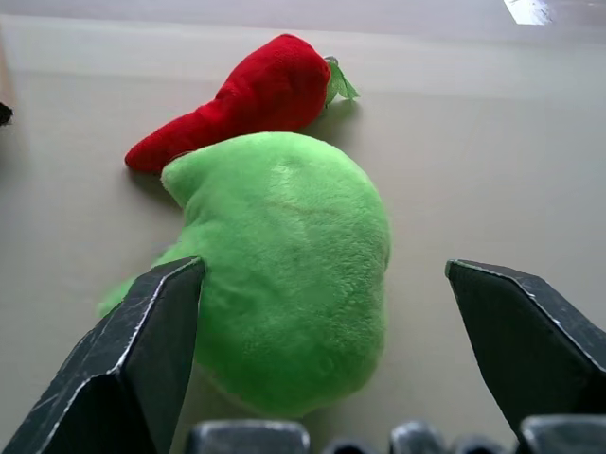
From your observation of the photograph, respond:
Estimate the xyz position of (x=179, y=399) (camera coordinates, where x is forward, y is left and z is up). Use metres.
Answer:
(0.075, 0.024, -0.035)

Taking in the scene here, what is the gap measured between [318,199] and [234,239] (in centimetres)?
2.7

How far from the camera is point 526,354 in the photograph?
7.0 cm

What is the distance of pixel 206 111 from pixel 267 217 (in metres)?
0.085

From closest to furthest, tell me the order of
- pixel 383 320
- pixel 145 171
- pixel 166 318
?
pixel 166 318 < pixel 383 320 < pixel 145 171

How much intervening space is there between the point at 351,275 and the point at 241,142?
60 mm

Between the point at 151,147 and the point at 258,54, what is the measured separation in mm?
67

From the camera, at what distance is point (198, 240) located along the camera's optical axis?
11.5 cm

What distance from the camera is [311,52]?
0.580 feet

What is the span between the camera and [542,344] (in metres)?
0.067

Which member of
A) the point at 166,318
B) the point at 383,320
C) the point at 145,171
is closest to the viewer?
the point at 166,318

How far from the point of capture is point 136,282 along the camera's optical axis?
8.0 centimetres

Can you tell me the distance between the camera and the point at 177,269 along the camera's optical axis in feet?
0.305

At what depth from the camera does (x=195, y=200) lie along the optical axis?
0.125m

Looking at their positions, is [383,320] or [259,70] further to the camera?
[259,70]

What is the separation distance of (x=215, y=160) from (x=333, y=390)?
0.080 m

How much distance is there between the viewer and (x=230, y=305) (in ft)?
0.329

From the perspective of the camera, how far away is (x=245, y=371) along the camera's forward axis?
9.6cm

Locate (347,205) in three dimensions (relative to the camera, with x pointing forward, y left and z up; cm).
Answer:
(10.5, -1.4, 0.6)

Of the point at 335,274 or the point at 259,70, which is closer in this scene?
the point at 335,274

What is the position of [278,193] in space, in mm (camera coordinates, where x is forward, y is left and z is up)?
(111, 6, 10)

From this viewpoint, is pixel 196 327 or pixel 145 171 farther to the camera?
pixel 145 171

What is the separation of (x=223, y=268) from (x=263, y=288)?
0.014 m
